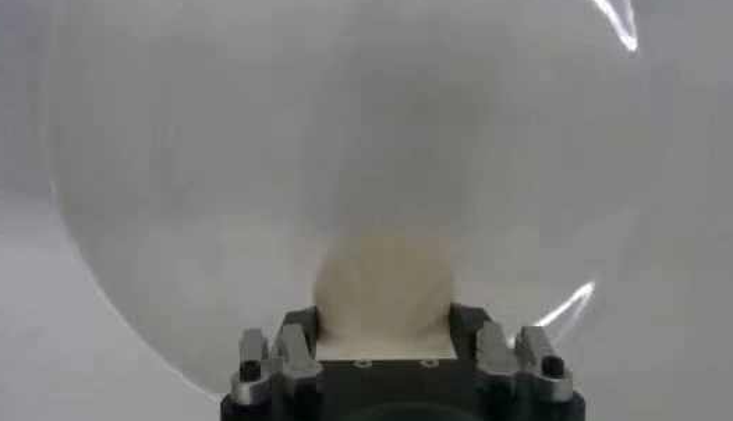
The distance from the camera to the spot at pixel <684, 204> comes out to 0.31 metres.
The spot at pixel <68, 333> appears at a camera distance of 0.24 metres.
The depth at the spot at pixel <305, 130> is 0.24 metres.
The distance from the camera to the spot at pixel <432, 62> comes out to 0.25 metres.
